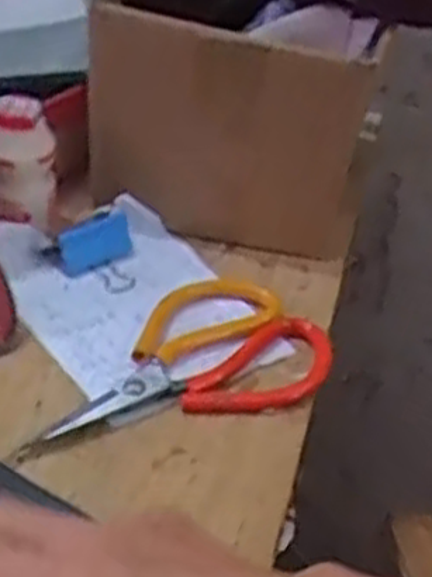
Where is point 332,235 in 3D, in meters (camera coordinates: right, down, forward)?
(0.085, -0.037, 0.720)

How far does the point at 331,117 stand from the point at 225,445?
23.3 centimetres

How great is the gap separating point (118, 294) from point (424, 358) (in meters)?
0.449

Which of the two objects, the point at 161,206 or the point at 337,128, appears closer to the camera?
the point at 337,128

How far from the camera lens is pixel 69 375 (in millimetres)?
553

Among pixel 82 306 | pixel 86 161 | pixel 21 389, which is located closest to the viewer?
pixel 21 389

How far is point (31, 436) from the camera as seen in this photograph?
1.673ft

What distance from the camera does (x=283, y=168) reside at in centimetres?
68.0

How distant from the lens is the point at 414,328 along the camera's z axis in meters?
0.968

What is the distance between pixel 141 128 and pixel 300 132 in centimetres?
10.8

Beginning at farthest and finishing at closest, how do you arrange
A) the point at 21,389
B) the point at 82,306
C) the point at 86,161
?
the point at 86,161
the point at 82,306
the point at 21,389

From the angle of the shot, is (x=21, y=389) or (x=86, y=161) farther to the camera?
(x=86, y=161)

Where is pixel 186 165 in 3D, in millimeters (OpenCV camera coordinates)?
(-20, -83, 690)

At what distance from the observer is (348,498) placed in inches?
43.09

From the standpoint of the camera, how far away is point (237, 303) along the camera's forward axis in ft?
2.036

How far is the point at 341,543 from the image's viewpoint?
1.119 meters

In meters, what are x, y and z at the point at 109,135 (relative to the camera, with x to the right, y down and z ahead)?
(-0.072, -0.102, 0.679)

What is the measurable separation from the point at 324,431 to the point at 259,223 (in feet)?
1.358

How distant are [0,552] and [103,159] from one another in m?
0.394

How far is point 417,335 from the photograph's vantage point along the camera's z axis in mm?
970

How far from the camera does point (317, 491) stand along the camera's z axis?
3.618ft

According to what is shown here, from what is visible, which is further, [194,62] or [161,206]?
[161,206]

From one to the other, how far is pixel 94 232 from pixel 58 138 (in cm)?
7.3
